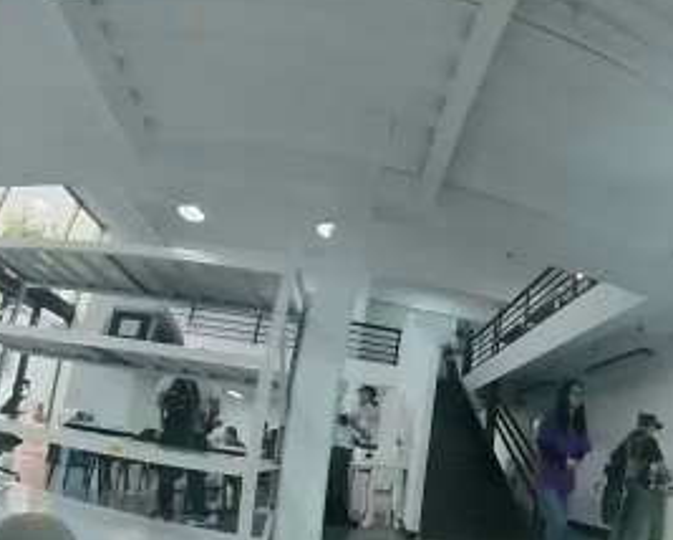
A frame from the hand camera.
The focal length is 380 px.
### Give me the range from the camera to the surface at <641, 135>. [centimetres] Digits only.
166.9

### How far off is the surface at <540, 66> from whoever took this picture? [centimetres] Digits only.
164.4

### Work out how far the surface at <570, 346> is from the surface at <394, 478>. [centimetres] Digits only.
268.6

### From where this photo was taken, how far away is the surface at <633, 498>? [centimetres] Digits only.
256.0

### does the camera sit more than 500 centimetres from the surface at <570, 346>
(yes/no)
no

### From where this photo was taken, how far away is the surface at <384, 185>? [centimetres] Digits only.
256.5

